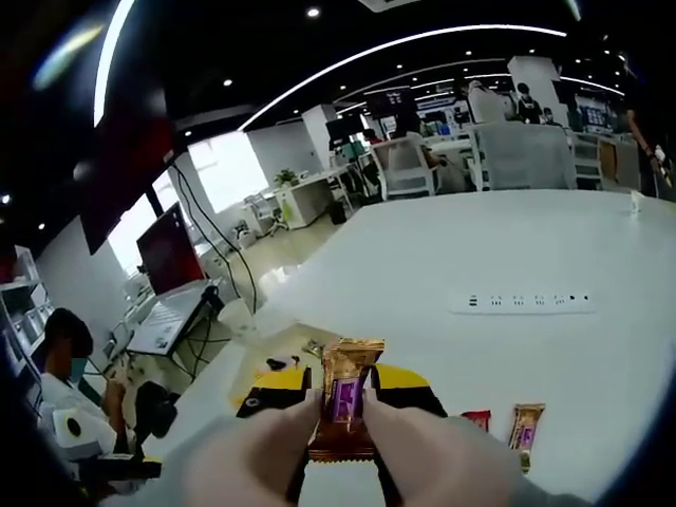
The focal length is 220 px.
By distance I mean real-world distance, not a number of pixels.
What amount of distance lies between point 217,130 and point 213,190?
1.508 meters

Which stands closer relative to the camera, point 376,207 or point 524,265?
point 524,265

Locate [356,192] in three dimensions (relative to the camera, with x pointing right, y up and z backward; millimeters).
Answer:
(293, 1363, -4300)

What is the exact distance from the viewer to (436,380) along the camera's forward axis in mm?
241

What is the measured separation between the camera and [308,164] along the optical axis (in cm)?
607.5

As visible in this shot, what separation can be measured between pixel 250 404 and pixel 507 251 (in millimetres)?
516

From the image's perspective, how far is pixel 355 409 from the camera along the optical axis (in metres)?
0.087

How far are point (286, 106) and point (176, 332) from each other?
597.7cm

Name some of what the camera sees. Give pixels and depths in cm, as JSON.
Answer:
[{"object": "gold-and-purple candy bar", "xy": [342, 401], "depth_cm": 9.1}, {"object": "white power strip", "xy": [523, 302], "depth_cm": 27.2}]

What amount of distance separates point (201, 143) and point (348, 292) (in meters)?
5.132

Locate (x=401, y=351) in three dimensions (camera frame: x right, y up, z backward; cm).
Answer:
(9.0, -13.5, -30.6)

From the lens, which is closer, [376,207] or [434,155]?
[376,207]

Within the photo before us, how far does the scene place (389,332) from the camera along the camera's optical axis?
34.8 centimetres

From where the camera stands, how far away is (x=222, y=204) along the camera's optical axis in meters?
4.234

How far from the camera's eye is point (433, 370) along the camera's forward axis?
10.11 inches

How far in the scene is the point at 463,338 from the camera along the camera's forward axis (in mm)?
279

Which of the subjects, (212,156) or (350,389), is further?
(212,156)

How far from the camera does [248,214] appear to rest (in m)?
4.299
